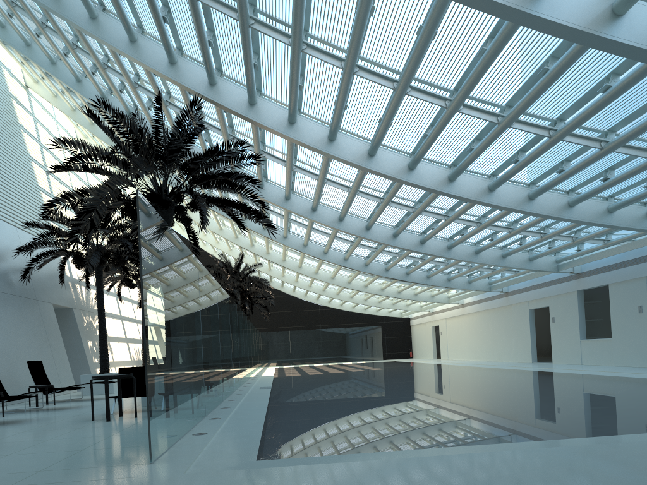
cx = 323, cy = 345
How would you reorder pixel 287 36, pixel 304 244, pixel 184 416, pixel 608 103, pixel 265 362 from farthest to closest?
1. pixel 265 362
2. pixel 304 244
3. pixel 287 36
4. pixel 608 103
5. pixel 184 416

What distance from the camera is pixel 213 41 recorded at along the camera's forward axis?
1105 centimetres

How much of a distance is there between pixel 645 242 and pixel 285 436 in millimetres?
12329

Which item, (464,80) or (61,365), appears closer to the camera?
(464,80)

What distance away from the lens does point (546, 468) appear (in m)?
4.21

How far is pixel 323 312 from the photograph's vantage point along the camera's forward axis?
43.3 m

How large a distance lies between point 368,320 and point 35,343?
95.7ft

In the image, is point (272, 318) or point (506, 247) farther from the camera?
point (272, 318)

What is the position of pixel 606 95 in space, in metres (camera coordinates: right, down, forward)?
(4.14, -3.65, 8.05)

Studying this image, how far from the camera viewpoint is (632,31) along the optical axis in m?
6.39

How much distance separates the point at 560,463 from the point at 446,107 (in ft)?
23.7

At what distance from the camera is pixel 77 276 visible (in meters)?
23.2

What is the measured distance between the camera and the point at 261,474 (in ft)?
15.0

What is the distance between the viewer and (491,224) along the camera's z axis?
1512cm

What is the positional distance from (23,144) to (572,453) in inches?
911

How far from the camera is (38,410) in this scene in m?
12.3

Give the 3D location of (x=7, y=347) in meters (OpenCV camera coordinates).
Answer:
(-8.88, 0.06, 15.48)

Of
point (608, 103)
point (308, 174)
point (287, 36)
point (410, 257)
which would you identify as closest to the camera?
point (608, 103)

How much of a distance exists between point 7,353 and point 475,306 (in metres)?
22.0

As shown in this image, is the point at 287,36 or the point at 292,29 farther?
the point at 287,36

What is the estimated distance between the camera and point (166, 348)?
6.27 meters

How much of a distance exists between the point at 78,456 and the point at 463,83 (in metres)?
7.75

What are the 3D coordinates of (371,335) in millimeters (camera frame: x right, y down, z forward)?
(3706, -763, 42237)
